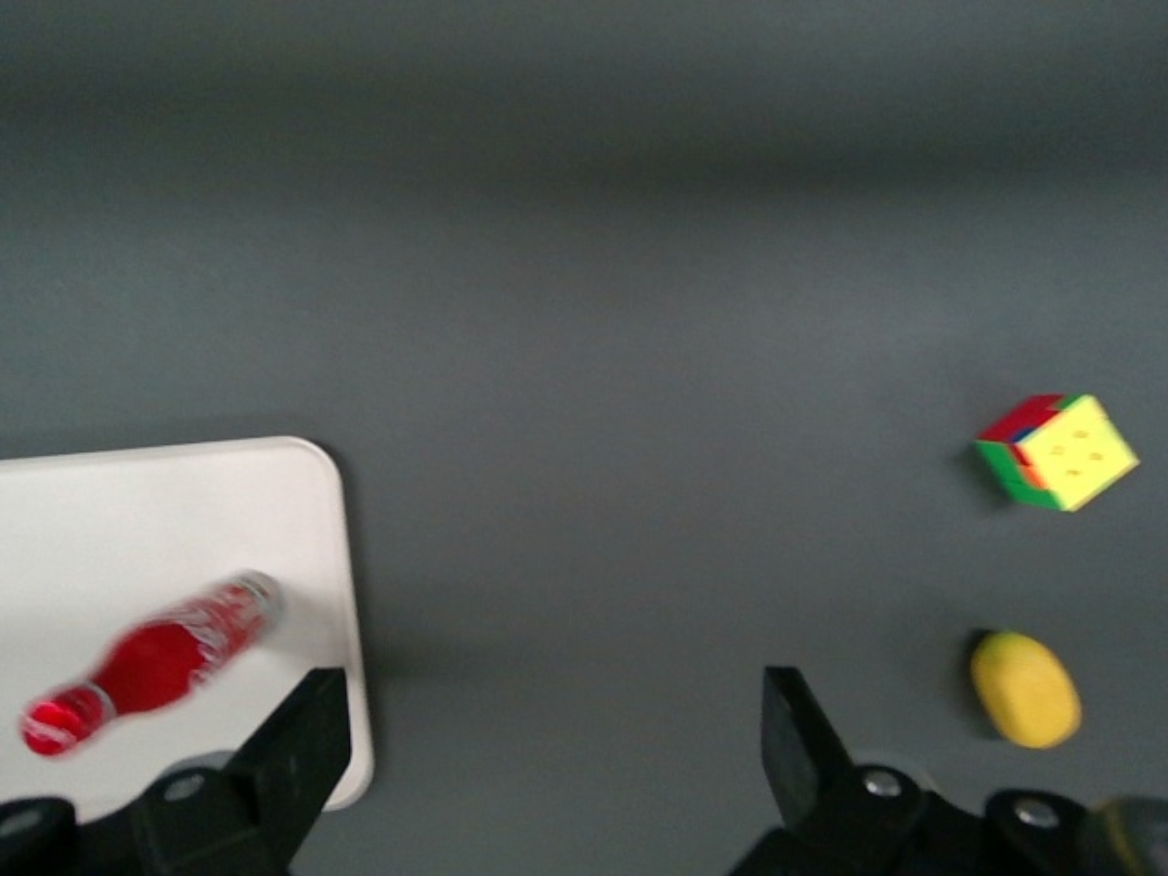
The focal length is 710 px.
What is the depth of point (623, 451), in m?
0.50
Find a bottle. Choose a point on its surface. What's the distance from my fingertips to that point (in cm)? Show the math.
Where the fingertips would meet: at (548, 680), depth ≈ 15.5 cm
Bottle: at (185, 643), depth ≈ 38.5 cm
Forward = object depth − fingertip depth = 38.5 − 15.5 = 23.0 cm
Right of the fingertips ≈ -21.5 cm
Down from the fingertips ≈ 6.0 cm
Straight-line distance = √(forward² + right² + down²) = √(23.0² + (-21.5)² + 6.0²) = 32.1 cm
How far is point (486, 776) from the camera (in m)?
0.51
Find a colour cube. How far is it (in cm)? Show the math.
Location: (1055, 451)
Edges: (1024, 404), (1089, 499)
Span in pixels = √((1089 − 1024)² + (499 − 404)²) = 115 px
Actual span ≈ 7.6 cm
Depth = focal length × actual span / span in pixels = 710 × 7.6 / 115 = 46.9 cm
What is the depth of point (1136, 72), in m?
0.50
